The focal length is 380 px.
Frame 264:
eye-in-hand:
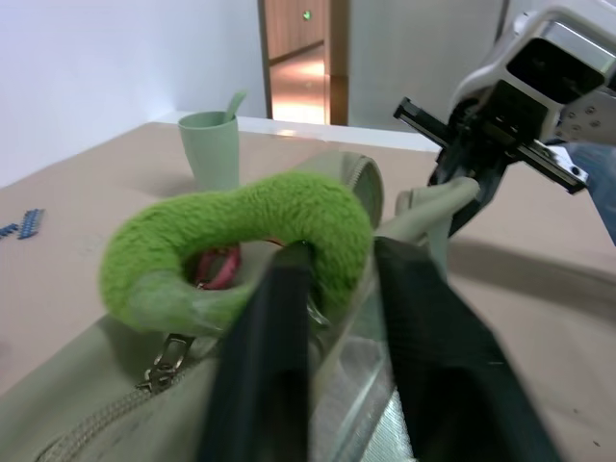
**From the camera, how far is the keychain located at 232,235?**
Approx. 4.3 in

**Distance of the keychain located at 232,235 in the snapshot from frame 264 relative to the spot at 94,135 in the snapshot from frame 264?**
Approx. 27.5 in

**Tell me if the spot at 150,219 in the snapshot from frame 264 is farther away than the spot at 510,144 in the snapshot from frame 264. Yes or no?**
No

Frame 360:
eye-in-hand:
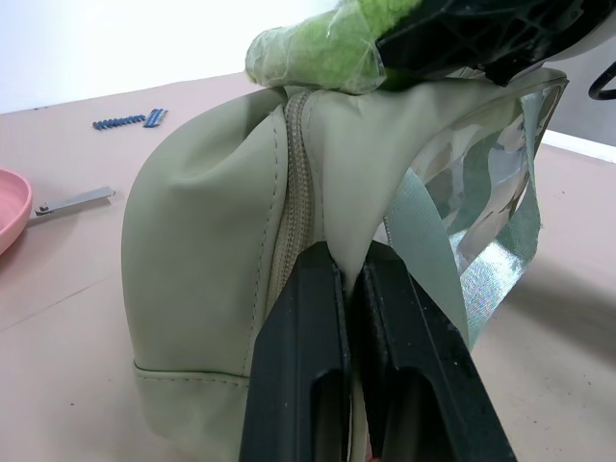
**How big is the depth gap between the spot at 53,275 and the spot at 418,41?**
Approx. 5.8 in

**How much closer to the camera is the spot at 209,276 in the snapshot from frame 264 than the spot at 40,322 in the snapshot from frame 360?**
3.9 in

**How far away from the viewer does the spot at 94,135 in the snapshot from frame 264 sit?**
Approx. 26.6 in

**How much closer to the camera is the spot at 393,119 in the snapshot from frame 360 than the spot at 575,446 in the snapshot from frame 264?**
4.9 in

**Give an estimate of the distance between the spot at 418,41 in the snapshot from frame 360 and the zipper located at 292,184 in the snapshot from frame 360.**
Approx. 2.1 in

